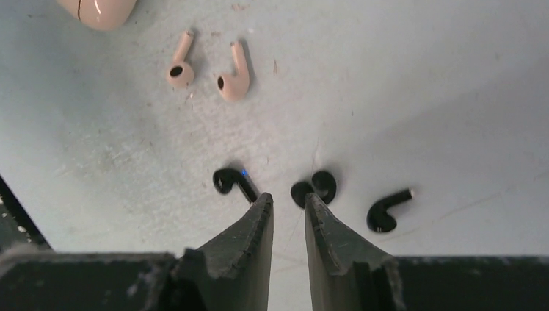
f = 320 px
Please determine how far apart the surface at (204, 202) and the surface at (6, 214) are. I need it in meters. They're about 0.185 m apart.
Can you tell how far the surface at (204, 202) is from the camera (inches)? The depth is 8.4 in.
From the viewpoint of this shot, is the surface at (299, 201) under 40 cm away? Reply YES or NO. YES.
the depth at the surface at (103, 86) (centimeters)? The depth is 20.4 cm.
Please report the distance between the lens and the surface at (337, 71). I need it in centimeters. Estimated at 16.3 cm.
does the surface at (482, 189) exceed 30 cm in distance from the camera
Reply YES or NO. NO.
